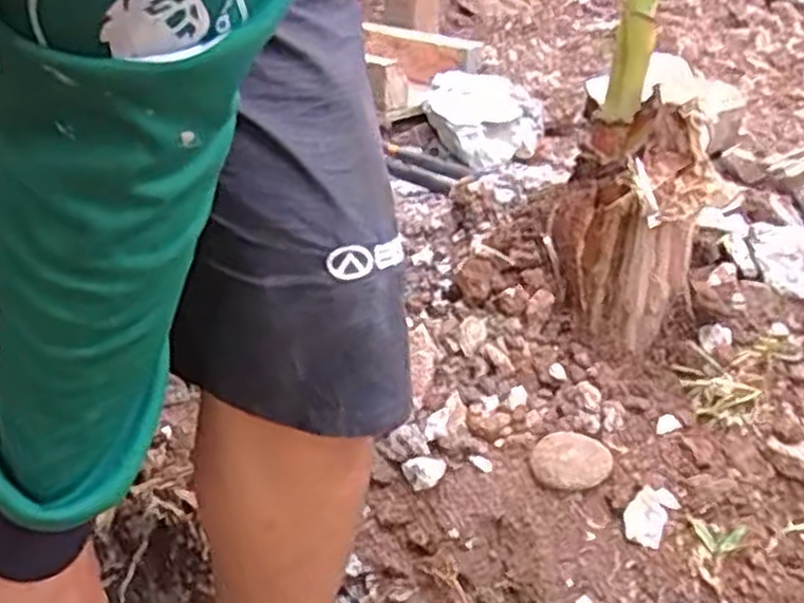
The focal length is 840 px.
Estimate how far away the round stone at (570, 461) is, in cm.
66.9
